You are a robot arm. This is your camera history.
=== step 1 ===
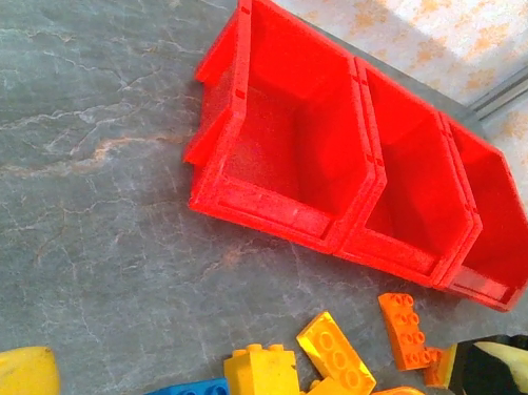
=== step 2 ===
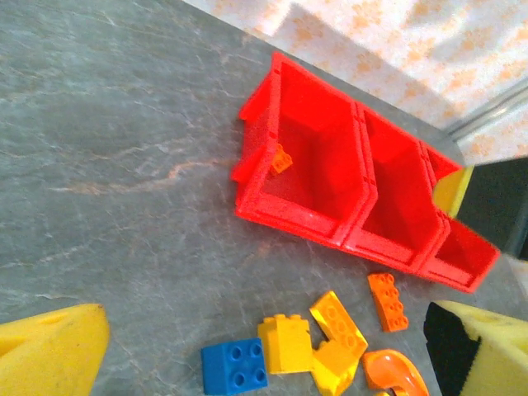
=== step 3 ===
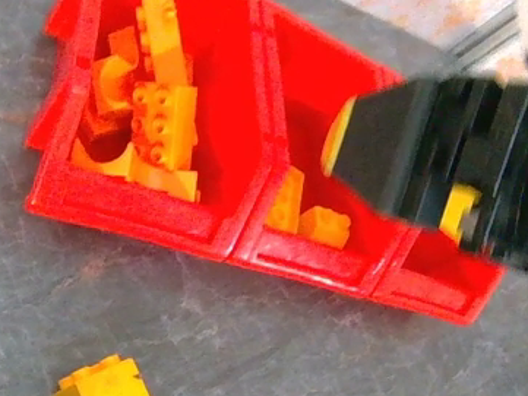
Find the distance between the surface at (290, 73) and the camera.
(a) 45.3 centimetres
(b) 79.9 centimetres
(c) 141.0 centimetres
a
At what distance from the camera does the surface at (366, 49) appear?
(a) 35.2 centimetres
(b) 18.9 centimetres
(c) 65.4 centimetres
c
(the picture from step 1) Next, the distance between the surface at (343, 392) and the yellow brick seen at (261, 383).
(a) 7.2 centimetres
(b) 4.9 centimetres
a
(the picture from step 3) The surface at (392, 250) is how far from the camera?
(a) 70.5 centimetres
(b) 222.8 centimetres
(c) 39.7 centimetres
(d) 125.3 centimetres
c
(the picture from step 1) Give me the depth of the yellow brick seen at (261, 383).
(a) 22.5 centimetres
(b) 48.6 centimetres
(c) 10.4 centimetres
a
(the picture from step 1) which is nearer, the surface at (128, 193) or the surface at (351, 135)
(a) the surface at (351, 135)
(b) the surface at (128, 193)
b
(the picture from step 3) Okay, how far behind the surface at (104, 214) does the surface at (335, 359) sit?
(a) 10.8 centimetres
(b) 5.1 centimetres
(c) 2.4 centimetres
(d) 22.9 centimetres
a
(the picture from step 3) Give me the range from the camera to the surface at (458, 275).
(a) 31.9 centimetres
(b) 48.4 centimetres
b
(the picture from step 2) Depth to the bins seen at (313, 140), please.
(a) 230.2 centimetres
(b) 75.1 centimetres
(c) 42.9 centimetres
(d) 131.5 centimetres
c
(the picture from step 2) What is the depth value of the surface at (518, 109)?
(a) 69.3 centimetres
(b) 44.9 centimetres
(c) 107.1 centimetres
a
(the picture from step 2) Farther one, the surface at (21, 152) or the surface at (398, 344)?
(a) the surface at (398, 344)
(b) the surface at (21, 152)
a
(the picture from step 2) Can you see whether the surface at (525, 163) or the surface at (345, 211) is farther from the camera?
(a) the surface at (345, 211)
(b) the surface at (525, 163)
a
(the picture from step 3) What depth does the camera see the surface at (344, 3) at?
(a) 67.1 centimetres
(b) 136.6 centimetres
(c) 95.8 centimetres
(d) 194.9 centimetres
a
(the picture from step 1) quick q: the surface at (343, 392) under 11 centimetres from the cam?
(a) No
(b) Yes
a
